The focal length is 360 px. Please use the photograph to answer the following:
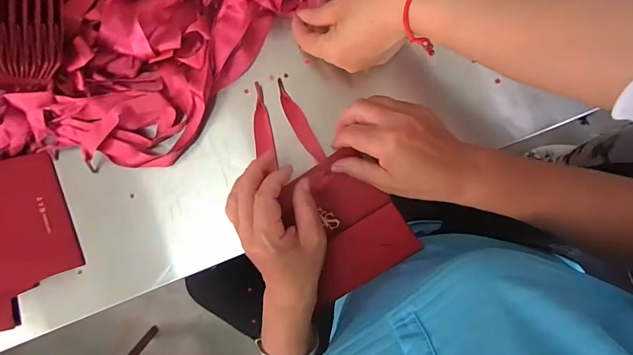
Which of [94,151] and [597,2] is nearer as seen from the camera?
[597,2]

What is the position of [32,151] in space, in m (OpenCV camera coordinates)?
(-0.331, -0.030, 0.425)

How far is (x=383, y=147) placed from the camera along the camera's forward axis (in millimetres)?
308

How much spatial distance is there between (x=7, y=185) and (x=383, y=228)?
41.7cm

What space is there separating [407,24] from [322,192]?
173 millimetres

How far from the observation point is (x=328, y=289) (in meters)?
0.390

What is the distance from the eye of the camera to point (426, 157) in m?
0.305

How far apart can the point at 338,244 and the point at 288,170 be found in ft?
0.349

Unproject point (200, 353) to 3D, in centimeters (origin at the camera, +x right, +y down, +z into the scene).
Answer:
(-40.7, 61.7, 127.3)

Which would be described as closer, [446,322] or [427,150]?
[446,322]

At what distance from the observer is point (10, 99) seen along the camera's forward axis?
387 millimetres

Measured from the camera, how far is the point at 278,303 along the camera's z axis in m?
0.345

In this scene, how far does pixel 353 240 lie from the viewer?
383 millimetres

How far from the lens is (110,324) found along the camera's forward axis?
51.80 inches

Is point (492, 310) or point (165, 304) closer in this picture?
point (492, 310)

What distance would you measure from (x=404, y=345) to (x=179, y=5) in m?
0.369

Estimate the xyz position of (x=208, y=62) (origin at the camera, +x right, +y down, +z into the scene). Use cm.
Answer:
(-11.1, -11.8, 37.4)

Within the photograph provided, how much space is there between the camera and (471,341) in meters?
0.239

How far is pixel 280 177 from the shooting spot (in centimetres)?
32.3

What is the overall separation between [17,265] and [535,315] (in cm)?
50.8

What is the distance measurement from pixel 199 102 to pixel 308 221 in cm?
17.6

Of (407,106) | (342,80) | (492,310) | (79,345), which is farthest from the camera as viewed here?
(79,345)

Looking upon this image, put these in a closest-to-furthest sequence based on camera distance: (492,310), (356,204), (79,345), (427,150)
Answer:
(492,310) → (427,150) → (356,204) → (79,345)
